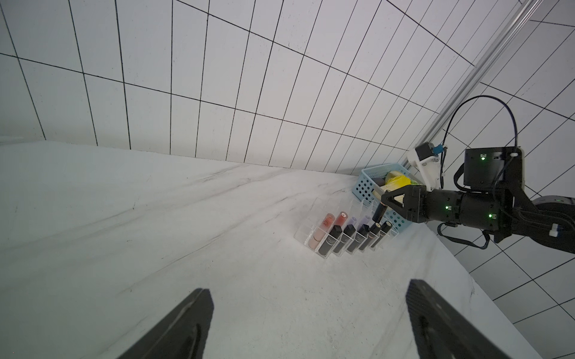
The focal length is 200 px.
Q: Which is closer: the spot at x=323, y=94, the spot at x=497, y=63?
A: the spot at x=323, y=94
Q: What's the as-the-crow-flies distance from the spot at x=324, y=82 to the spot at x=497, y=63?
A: 59.6 centimetres
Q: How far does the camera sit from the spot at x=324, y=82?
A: 52.8 centimetres
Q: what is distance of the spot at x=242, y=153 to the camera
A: 56.4 centimetres
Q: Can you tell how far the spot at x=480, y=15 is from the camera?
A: 57.3 centimetres
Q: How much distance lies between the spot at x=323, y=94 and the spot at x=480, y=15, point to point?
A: 49.9 centimetres
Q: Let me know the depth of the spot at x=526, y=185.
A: 57.5 centimetres
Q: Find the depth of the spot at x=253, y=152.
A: 57.4 centimetres
